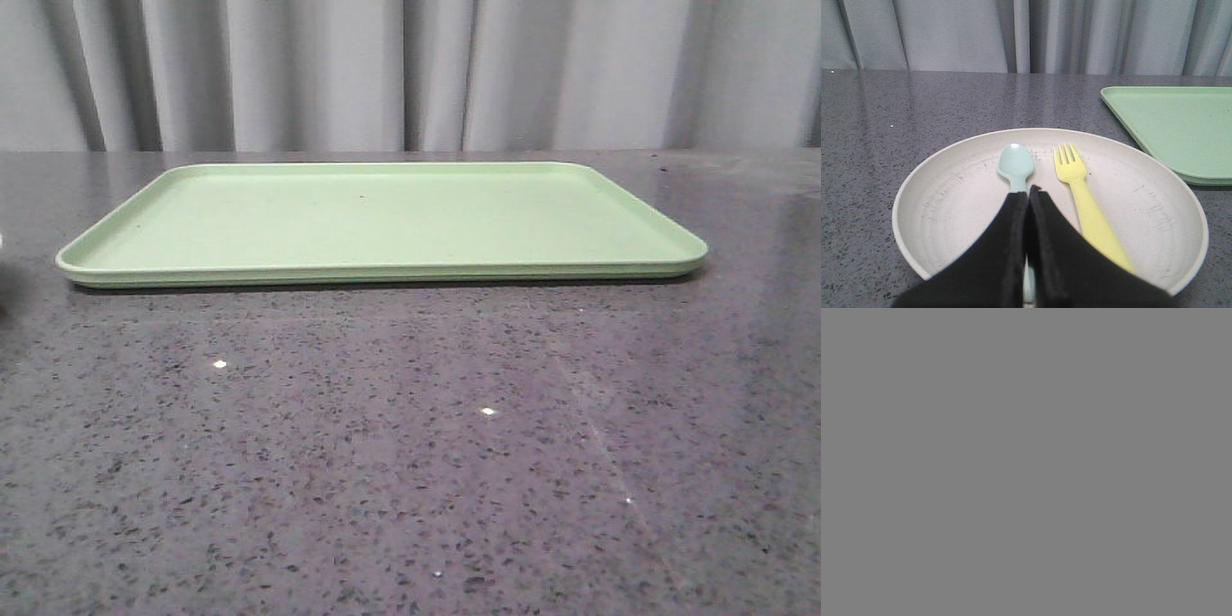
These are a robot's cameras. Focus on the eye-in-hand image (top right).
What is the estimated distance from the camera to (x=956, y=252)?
198 millimetres

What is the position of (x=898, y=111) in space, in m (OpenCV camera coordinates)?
(-0.170, -0.038, 0.419)

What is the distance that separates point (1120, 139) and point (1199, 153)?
0.255ft

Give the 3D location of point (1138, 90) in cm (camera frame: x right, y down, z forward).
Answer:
(17.4, -7.7, 49.7)

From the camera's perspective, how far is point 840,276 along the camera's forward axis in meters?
0.182

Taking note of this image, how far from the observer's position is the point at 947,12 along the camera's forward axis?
577 mm

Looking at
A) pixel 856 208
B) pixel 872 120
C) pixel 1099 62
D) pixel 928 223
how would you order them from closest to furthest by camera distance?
pixel 928 223, pixel 856 208, pixel 872 120, pixel 1099 62

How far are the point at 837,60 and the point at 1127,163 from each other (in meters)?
0.583

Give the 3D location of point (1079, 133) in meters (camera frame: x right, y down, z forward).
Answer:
(0.051, -0.006, 0.303)

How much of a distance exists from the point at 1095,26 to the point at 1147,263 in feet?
1.674

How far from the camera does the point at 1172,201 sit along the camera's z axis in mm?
228

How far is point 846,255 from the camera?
197 mm

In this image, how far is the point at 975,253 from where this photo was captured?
7.5cm

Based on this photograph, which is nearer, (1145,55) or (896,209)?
(896,209)

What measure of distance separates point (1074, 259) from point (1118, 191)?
0.197 metres

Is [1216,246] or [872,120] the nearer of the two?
[1216,246]

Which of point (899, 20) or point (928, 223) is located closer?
point (928, 223)

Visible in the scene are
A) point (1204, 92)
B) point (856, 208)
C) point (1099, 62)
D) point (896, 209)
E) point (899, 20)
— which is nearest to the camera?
point (896, 209)

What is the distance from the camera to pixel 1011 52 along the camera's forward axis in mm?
630

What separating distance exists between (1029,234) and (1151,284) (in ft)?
0.173

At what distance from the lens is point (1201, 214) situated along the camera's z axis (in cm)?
19.7

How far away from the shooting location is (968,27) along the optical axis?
0.591m

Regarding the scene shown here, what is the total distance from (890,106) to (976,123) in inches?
5.26
